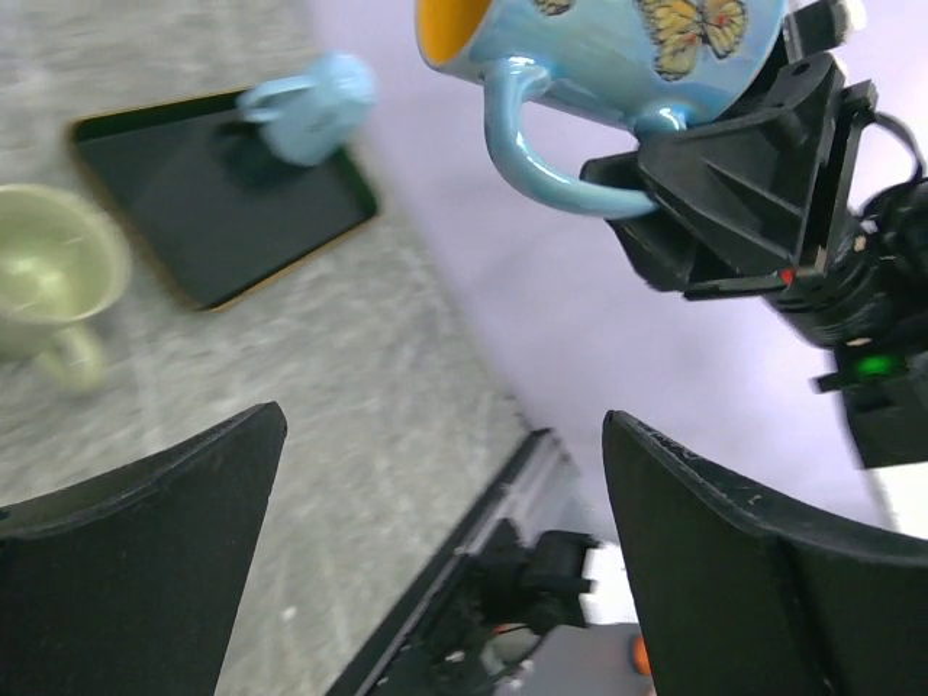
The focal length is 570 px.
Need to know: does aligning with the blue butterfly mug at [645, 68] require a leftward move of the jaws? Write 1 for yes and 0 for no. 0
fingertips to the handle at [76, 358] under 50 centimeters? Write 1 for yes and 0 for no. 1
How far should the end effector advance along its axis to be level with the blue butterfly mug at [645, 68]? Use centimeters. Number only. 11.8
